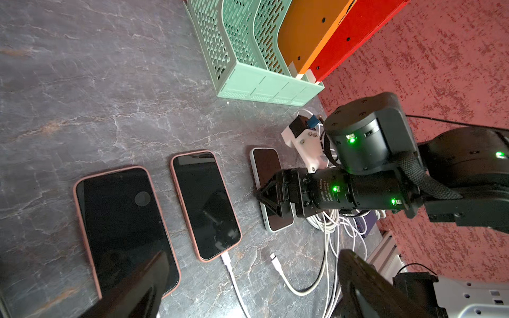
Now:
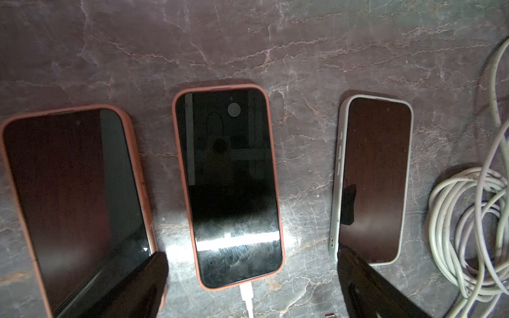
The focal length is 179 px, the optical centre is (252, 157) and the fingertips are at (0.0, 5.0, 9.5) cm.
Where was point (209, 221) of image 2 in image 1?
[198, 221]
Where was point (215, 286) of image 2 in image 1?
[208, 258]
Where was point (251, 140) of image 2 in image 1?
[210, 177]
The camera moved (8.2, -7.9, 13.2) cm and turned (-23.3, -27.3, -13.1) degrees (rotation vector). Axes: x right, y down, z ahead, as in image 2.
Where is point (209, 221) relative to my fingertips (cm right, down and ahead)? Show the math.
Match in image 1: (198, 221)
Lens distortion: small
Without the rotation = (198, 221) rotated by (23.3, 27.3, 13.1) degrees = (282, 141)
Parallax in y = 141 - 221 = -80 px
Pixels from centre = 141 - 157 = -16 px
Depth = (focal length * move down - pixels from centre * move ahead) / parallax = (179 * (-7.9) - (-16) * 13.2) / (-80) = (-1414.1 - (-211.2)) / (-80) = -1202.9 / (-80) = 15.0 cm
Right of the camera ~ -3.6 cm
Down from the camera ~ 5.1 cm
From the fingertips = (right, down, depth) - fingertips = (-3.6, 5.1, 15.0) - (0.0, 5.0, 9.5) = (-3.6, 0.1, 5.5) cm
Would the fingertips close on that exact spot? no
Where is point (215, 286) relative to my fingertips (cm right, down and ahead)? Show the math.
Match in image 1: (208, 258)
Lens distortion: small
Without the rotation = (208, 258) rotated by (23.3, 27.3, 13.1) degrees = (284, 173)
Parallax in y = 173 - 286 = -113 px
Pixels from centre = 173 - 157 = 16 px
Depth = (focal length * move down - pixels from centre * move ahead) / parallax = (179 * (-7.9) - 16 * 13.2) / (-113) = (-1414.1 - 211.2) / (-113) = -1625.3 / (-113) = 14.4 cm
Right of the camera ~ -2.9 cm
Down from the camera ~ 9.8 cm
From the fingertips = (right, down, depth) - fingertips = (-2.9, 9.8, 14.4) - (0.0, 5.0, 9.5) = (-2.9, 4.8, 4.9) cm
Would the fingertips close on that exact spot? no
